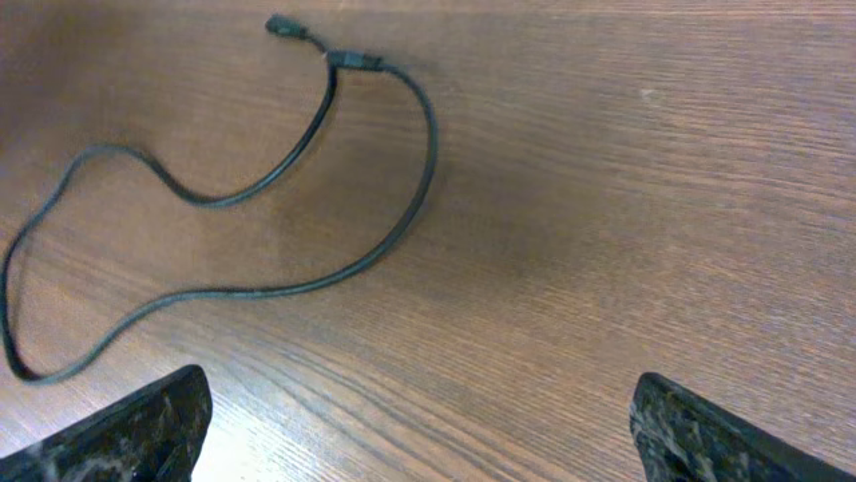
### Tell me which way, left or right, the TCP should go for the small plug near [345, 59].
left

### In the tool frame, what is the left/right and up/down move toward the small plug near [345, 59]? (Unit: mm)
left by 57 millimetres, then up by 60 millimetres

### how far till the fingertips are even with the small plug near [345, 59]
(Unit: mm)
approx. 260 millimetres

